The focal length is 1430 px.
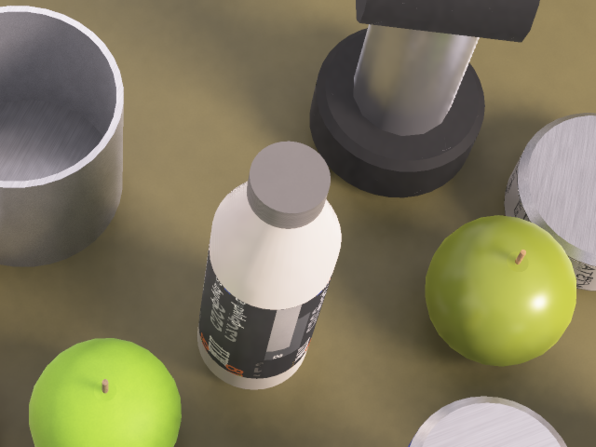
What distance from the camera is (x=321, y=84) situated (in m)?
0.695

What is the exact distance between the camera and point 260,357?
62.0cm

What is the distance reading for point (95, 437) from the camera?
583 millimetres

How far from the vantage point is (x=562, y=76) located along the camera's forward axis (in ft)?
2.472

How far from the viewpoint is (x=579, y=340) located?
0.687 m

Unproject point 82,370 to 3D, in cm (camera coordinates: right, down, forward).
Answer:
(-8.9, 6.0, 59.2)

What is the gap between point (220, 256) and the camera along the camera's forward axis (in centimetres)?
56.1

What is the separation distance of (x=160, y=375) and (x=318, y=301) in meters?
0.075

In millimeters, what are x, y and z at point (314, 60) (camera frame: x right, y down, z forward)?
(8, -84, 740)

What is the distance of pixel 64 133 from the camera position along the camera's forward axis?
2.297 feet

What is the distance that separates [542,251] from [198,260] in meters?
0.163

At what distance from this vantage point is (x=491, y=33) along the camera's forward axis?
1.948ft

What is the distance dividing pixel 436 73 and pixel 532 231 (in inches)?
3.28

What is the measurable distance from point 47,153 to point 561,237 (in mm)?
249

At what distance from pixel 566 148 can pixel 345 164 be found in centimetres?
10.8

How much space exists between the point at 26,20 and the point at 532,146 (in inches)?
9.69

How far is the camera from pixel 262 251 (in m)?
0.545

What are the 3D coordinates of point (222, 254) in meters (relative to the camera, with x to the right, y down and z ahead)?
(-0.030, 0.012, 0.559)
